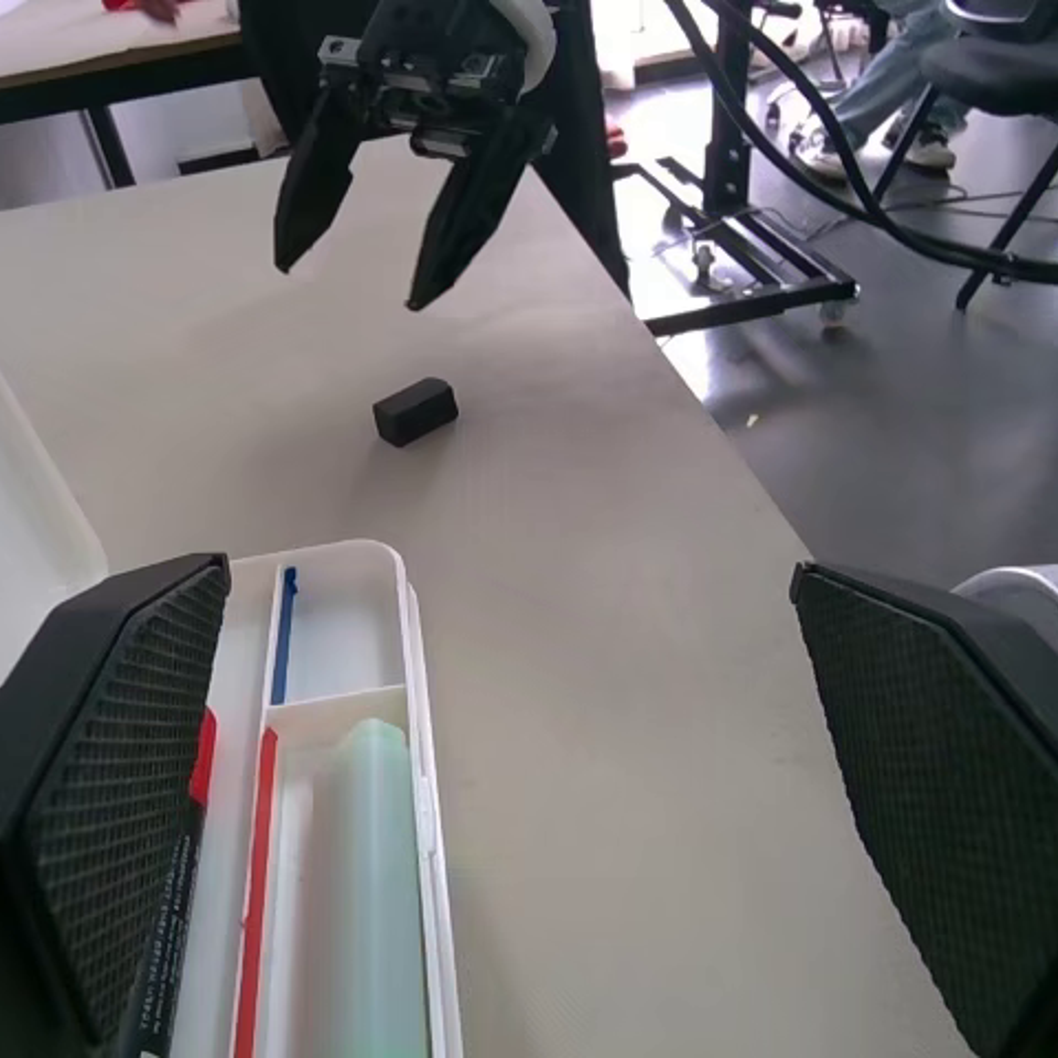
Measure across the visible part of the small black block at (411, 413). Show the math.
Actual size ~ 3.3 cm
Endpoints: (378, 430), (452, 393)
Size in the image = sqrt((452 - 378)**2 + (430 - 393)**2) = 83 px
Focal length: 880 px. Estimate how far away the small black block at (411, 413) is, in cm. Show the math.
Distance from the camera = focal length * actual size / size in the image = 880 * 3.3 / 83 = 35.0 cm
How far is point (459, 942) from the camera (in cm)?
18.0
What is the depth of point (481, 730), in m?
0.222
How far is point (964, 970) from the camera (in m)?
0.070
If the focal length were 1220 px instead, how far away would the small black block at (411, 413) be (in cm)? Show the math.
Distance from the camera = focal length * actual size / size in the image = 1220 * 3.3 / 83 = 48.5 cm
